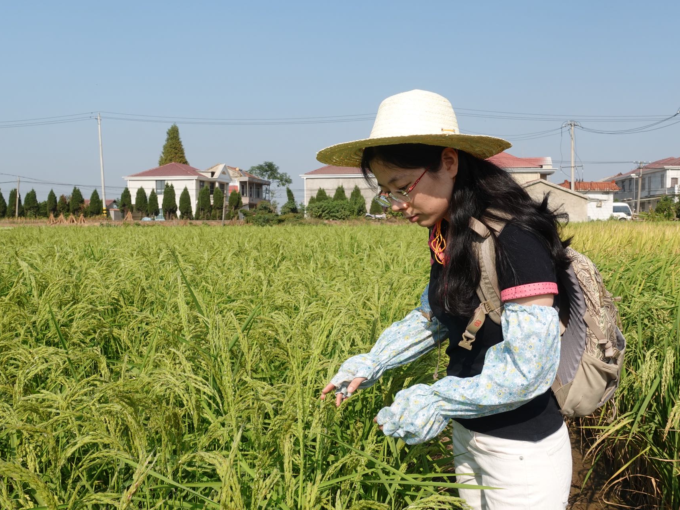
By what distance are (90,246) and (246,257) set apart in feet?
5.28

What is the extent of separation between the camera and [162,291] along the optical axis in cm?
327

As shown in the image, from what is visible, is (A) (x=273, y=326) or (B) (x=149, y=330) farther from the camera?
(B) (x=149, y=330)

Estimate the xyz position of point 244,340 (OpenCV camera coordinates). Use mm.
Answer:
(-341, 306, 1970)

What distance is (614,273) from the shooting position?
142 inches

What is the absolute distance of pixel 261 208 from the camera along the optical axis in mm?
29742

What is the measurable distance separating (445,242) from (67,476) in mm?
1331

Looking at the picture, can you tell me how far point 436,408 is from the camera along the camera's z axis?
1.22 meters

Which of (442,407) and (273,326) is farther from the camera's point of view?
(273,326)

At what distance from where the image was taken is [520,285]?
1130 millimetres

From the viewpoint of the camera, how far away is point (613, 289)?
3280 mm

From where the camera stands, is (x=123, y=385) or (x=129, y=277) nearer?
(x=123, y=385)

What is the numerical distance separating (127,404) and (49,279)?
2303mm

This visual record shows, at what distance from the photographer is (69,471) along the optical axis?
66.2 inches

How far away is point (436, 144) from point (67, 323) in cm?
224

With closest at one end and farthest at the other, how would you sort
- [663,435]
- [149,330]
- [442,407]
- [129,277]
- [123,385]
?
[442,407]
[123,385]
[663,435]
[149,330]
[129,277]

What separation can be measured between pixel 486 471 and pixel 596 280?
0.56 m

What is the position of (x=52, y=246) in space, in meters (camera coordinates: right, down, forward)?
(-2.95, -0.09, 5.71)

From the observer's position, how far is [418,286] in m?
3.83

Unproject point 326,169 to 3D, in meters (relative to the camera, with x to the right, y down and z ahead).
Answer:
(-1.09, -7.12, 45.89)

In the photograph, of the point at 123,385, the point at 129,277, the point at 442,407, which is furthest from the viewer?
the point at 129,277

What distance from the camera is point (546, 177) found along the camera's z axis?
43238mm

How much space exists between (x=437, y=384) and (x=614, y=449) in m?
2.01
